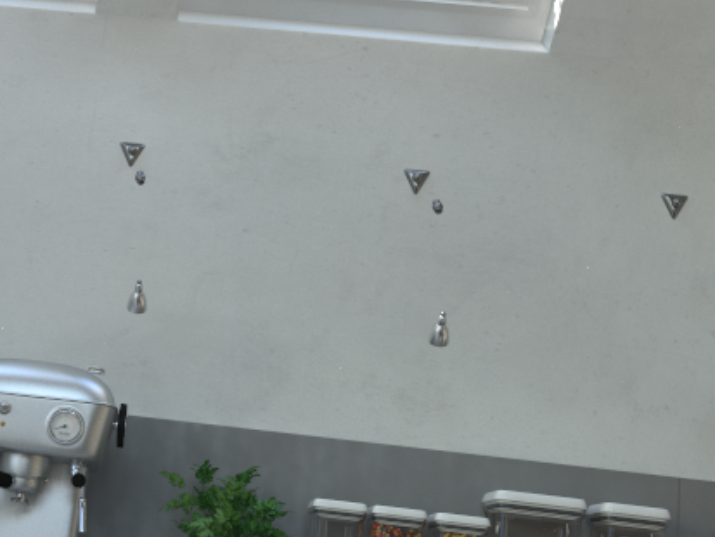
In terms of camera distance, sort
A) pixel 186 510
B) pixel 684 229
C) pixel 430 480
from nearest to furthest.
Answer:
pixel 186 510
pixel 430 480
pixel 684 229

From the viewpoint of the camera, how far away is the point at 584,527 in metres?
3.25

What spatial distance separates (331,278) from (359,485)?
439mm

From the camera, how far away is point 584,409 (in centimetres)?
331

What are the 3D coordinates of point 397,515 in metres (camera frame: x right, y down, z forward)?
(0.07, 0.48, 3.05)

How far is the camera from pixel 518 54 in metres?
3.46

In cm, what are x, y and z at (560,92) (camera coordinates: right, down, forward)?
(42, -37, 346)

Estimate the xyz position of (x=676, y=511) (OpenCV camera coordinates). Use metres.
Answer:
(0.61, 0.49, 3.28)

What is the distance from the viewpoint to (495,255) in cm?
335

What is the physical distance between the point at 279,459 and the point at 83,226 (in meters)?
0.64

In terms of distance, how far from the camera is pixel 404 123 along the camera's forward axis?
133 inches

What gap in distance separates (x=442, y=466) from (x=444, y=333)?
0.38m

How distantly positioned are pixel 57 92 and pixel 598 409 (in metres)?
1.30

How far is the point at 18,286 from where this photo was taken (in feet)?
10.4

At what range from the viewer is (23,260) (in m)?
3.19

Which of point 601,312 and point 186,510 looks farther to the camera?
point 601,312

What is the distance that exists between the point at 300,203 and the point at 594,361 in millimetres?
677

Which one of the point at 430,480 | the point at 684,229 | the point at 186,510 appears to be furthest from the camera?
the point at 684,229

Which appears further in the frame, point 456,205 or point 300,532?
point 456,205

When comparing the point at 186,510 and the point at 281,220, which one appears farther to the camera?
the point at 281,220

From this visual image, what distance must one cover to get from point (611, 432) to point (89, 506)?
108 cm

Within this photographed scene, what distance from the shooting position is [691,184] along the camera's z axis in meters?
3.45

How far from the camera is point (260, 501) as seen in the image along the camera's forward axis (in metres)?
2.95
